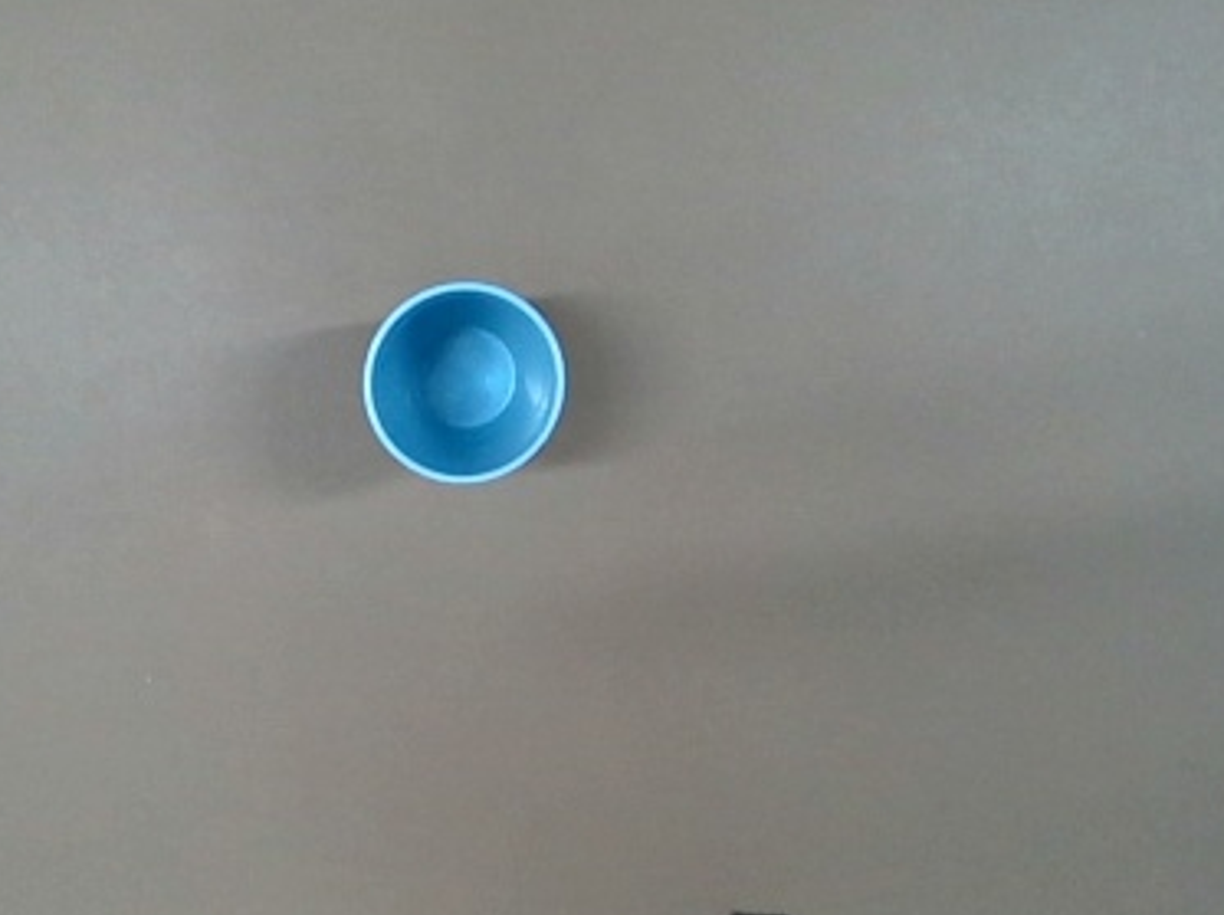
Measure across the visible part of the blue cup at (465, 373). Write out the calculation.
Actual span ≈ 8.2 cm
Edges: (465, 283), (465, 483)
Apparent span = 483 - 283 = 200 px
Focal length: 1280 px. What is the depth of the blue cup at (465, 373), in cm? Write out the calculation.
Depth = focal length * actual span / apparent span = 1280 * 8.2 / 200 = 52.5 cm
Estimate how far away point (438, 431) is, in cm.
56.8
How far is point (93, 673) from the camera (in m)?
0.61
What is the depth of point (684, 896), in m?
0.63
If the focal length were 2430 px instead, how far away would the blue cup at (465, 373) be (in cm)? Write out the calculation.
Depth = focal length * actual span / apparent span = 2430 * 8.2 / 200 = 99.6 cm
